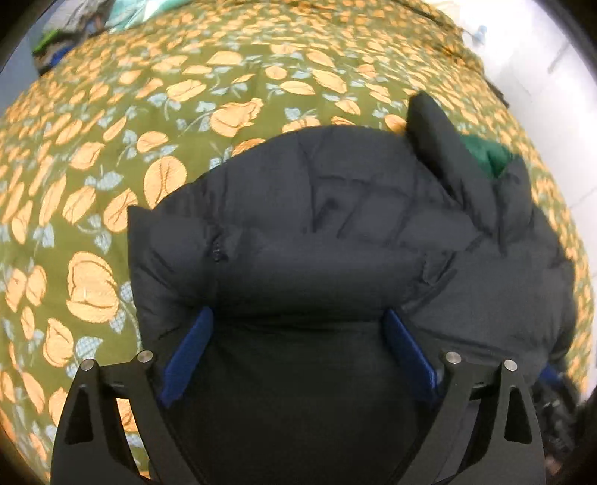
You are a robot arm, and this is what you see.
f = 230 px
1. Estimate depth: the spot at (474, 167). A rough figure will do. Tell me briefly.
I'd estimate 14 cm.
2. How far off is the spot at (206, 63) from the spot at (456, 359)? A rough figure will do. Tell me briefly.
Best guess: 36 cm.
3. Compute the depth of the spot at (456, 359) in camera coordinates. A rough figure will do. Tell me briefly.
It's about 6 cm away.
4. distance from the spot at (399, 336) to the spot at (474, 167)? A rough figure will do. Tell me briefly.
I get 16 cm.
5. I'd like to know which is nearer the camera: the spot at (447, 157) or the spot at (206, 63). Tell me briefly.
The spot at (447, 157) is closer to the camera.
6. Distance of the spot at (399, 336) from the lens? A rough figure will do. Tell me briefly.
Around 9 cm.
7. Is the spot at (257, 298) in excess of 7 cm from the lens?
yes
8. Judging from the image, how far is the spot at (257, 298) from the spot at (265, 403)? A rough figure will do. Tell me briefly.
I'd say 5 cm.
